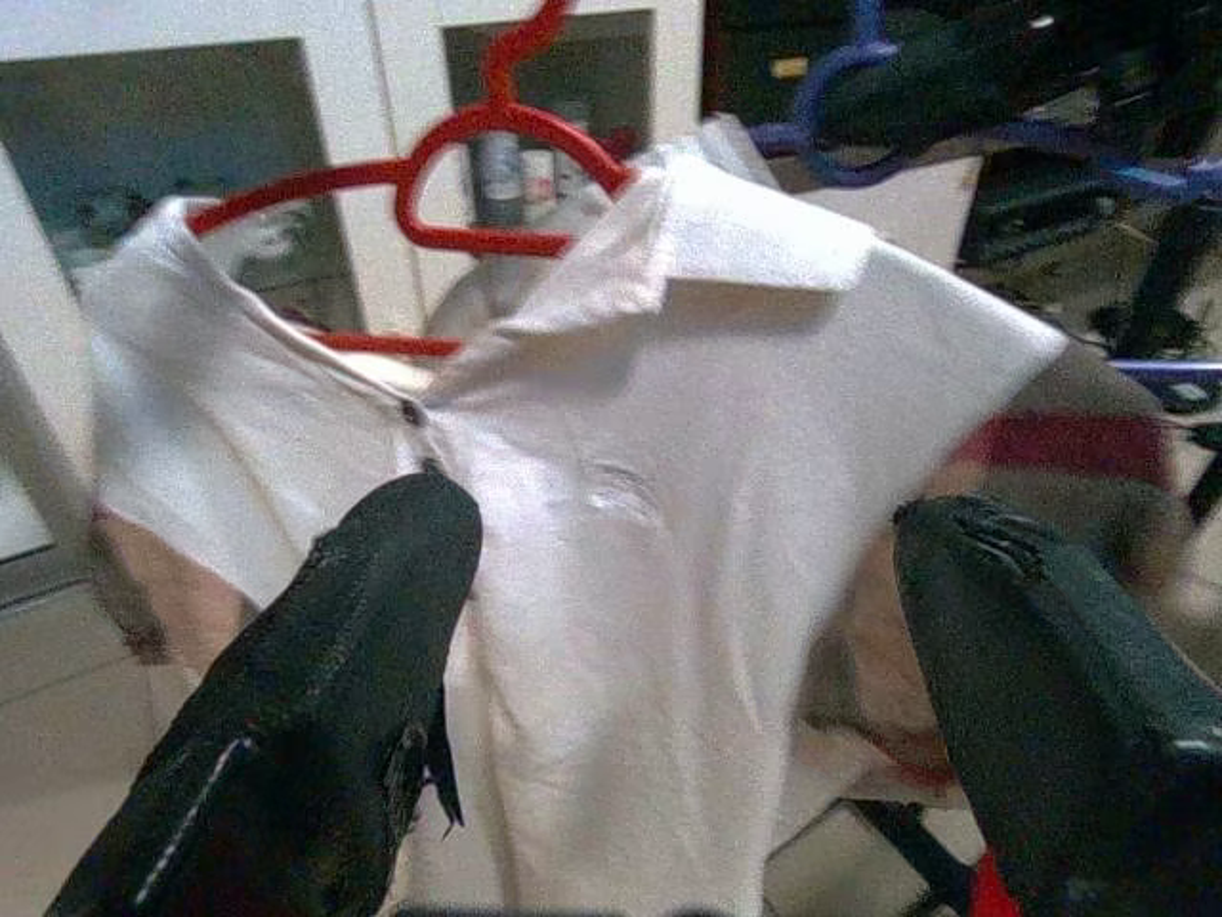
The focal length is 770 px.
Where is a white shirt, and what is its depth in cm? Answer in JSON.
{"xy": [711, 402], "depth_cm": 25.2}
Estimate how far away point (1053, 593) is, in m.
0.07
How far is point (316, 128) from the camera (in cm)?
70.5
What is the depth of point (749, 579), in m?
0.27
